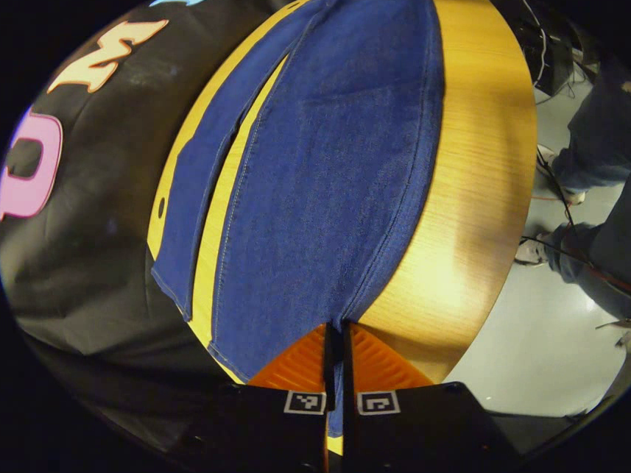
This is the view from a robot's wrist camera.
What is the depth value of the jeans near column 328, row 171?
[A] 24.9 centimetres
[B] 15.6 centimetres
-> B
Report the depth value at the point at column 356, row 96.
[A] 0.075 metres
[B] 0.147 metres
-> B
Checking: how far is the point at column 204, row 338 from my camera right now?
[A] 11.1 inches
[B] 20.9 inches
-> A
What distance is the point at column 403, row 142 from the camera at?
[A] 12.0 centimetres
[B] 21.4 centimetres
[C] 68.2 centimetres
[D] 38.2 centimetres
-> A
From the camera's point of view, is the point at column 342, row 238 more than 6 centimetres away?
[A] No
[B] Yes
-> B
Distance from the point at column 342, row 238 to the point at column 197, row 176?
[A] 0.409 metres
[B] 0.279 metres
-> B
